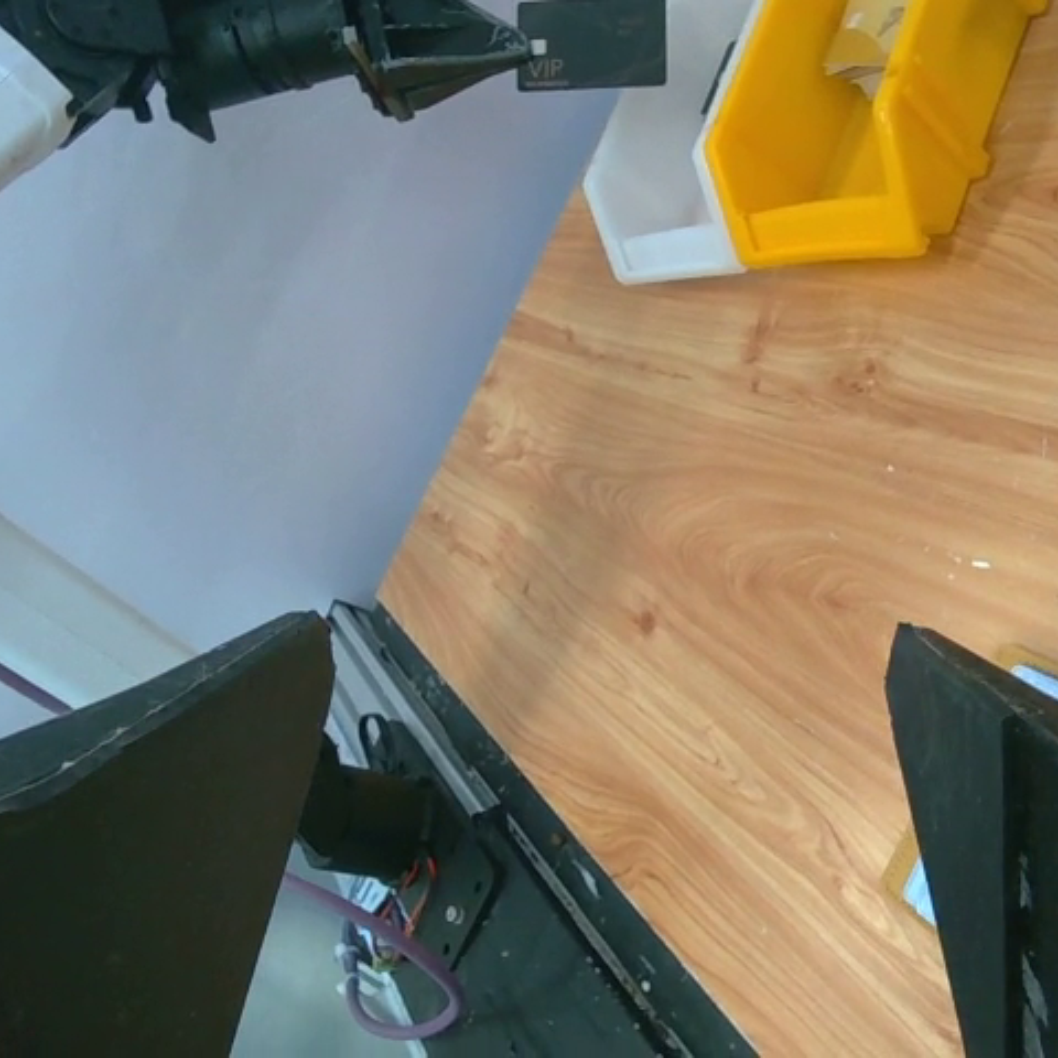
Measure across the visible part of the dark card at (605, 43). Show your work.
Physical size ≈ 7.6 cm
Endpoints: (533, 46), (667, 41)
Apparent size = √((667 - 533)² + (46 - 41)²) = 134 px
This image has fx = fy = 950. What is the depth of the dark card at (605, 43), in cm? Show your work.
Depth = focal length · physical size / apparent size = 950 · 7.6 / 134 = 53.9 cm
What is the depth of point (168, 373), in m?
0.730
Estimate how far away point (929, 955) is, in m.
0.333
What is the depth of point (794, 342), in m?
0.507
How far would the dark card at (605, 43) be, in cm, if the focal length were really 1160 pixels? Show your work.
Depth = focal length · physical size / apparent size = 1160 · 7.6 / 134 = 65.8 cm
